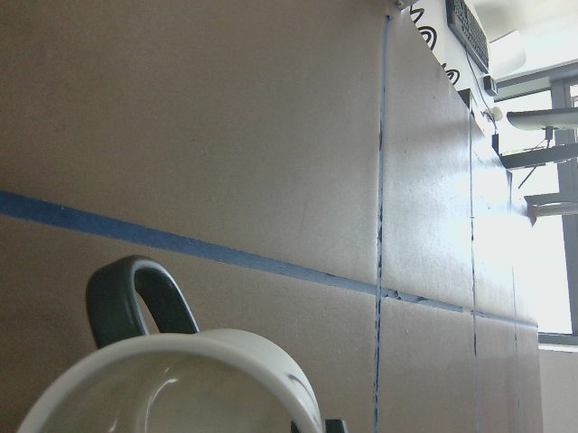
Give the depth of the surface at 324,223 relative to the camera. A rough figure will do.
Roughly 37 centimetres.
What depth would a depth sensor at the camera report for the surface at 65,181? A rough figure will do.
I'd estimate 19 centimetres.
Less than 20 centimetres between the lens and the surface at 377,305? Yes or no?
no
farther from camera: the surface at 400,46 than the surface at 286,206? Yes or no?
yes
How far off is the surface at 286,206 from the surface at 214,134? A rough figure will do.
They're about 8 centimetres apart.
Looking at this photo, what's the depth of the surface at 214,134? A rough figure will do.
Somewhere near 27 centimetres.
how far away is the surface at 211,71 from the camera in this shot
A rough figure will do.
That's 28 centimetres.
In the actual world, the surface at 211,71 is how far from the surface at 377,305? A rough figure will do.
Just about 29 centimetres.
